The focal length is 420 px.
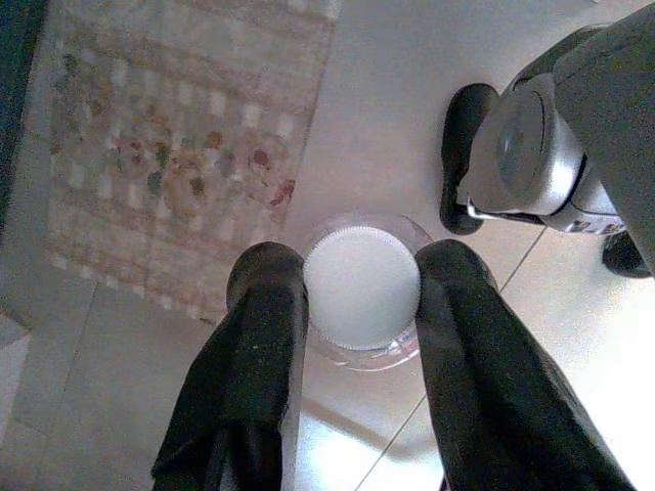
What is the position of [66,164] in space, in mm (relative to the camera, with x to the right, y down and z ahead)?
(-436, -129, 678)

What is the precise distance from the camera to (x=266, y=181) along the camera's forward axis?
24.64 inches

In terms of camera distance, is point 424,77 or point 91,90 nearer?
point 424,77

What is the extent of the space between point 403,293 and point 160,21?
2.124 ft

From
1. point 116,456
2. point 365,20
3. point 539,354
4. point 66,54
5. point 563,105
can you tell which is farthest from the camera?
point 116,456

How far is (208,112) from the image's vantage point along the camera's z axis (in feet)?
2.007

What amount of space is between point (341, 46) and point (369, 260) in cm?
53.5

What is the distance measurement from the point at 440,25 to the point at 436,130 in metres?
0.130

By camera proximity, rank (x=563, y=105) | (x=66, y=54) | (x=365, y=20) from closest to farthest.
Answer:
(x=563, y=105), (x=365, y=20), (x=66, y=54)

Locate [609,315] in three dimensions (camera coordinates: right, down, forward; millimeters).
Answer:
(401, 105, 588)

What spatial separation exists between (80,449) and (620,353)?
1.028 meters

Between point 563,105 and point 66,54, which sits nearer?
point 563,105

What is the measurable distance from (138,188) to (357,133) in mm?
365

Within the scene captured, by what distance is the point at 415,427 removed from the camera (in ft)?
2.263

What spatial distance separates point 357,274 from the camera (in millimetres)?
92

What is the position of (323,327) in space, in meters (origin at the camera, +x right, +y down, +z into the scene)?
(-0.001, 0.019, 0.093)

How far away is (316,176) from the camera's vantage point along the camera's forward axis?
1.999 ft

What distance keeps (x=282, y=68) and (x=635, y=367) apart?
0.672 m

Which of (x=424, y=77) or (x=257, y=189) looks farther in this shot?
(x=257, y=189)

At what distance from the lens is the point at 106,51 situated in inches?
24.19

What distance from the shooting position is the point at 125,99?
2.070 feet

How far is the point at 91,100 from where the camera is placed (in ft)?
2.107

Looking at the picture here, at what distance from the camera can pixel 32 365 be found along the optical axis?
32.35 inches
